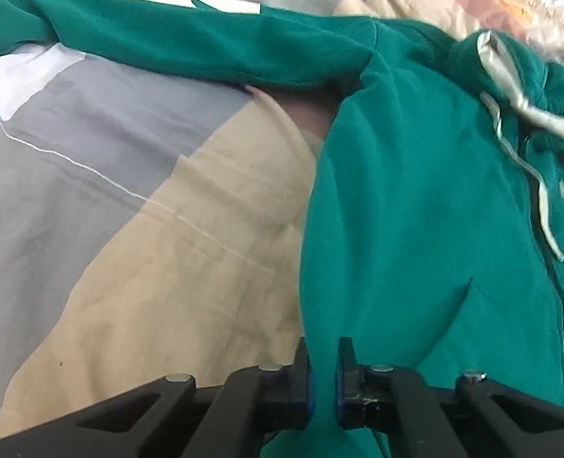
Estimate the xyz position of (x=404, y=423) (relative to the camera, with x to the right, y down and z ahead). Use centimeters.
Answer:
(2.3, 3.7, 7.3)

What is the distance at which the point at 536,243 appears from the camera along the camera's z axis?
0.385 meters

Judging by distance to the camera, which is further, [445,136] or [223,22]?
[445,136]

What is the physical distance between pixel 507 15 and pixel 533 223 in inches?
19.60

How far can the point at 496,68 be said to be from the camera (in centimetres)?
49.8

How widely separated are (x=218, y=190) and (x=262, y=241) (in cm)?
5.4

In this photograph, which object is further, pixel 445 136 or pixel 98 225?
pixel 445 136

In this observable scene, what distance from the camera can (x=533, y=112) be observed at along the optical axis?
51.1 cm

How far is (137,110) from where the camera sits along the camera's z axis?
357mm

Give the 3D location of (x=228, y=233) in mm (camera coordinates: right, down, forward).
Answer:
(-37, 3, 300)

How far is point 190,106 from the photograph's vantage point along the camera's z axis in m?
0.379

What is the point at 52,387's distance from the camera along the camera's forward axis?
0.196 meters

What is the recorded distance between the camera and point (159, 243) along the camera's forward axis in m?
0.278

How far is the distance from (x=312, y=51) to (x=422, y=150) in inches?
5.75

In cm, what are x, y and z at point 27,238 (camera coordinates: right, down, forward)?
(-16.8, 0.3, 24.7)

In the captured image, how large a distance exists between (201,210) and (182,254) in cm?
4.2

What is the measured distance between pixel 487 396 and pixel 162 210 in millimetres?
255

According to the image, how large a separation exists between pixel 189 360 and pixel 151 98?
247mm

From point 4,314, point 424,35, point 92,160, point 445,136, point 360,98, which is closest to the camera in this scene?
point 4,314

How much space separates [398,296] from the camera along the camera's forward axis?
28.8 centimetres

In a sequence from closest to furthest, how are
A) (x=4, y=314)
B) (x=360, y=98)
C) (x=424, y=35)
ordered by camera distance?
(x=4, y=314), (x=360, y=98), (x=424, y=35)

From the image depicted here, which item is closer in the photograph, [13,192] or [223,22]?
[13,192]

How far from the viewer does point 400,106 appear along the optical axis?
1.283 ft
